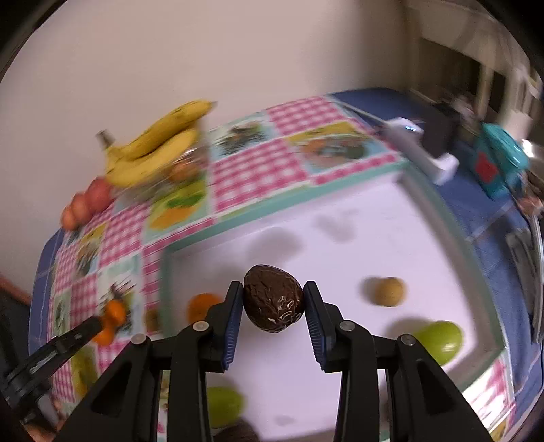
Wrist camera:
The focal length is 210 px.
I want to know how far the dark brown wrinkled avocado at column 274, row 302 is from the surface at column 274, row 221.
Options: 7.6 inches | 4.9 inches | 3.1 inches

4.9 inches

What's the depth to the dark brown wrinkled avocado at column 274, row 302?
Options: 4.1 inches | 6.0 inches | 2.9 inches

4.1 inches

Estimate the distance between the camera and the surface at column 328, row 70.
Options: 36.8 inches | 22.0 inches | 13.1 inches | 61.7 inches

13.1 inches

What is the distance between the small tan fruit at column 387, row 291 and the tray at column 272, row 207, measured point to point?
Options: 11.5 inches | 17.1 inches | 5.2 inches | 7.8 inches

5.2 inches

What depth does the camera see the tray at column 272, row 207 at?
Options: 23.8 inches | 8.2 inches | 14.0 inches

8.2 inches

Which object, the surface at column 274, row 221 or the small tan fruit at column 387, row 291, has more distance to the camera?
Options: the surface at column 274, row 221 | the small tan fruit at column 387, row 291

the surface at column 274, row 221

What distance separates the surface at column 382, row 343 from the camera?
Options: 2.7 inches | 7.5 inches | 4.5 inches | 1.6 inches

2.7 inches

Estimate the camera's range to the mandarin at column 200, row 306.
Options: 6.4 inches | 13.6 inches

6.4 inches

